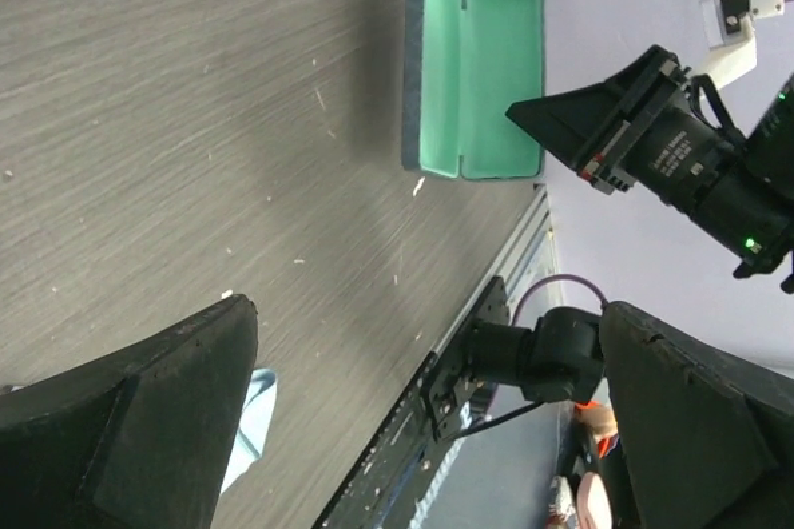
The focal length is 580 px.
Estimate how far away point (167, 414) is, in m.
0.099
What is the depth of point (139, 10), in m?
0.283
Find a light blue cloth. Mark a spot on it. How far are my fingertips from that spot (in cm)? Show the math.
Where the fingertips would meet: pixel (426, 302), depth ≈ 14.9 cm
Light blue cloth: pixel (257, 416), depth ≈ 35.3 cm
Forward = object depth − fingertip depth = 35.3 − 14.9 = 20.4 cm
Right of the fingertips ≈ -10.7 cm
Down from the fingertips ≈ 9.4 cm
Total distance = √(forward² + right² + down²) = √(20.4² + (-10.7)² + 9.4²) = 24.9 cm
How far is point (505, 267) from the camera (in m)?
0.721
